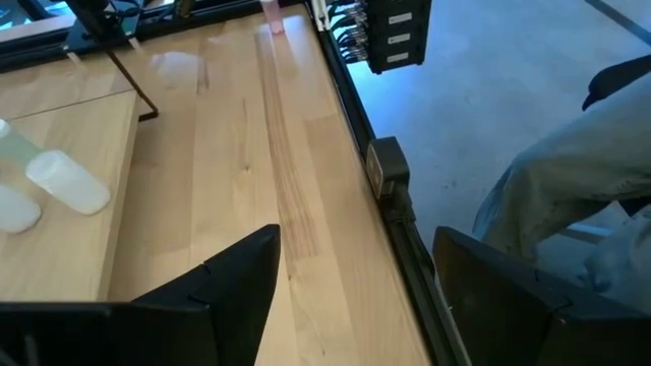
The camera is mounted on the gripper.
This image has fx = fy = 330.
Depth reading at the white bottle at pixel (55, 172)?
about 27.7 centimetres
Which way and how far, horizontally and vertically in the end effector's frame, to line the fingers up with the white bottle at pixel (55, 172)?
24.4 centimetres left, 2.9 centimetres down
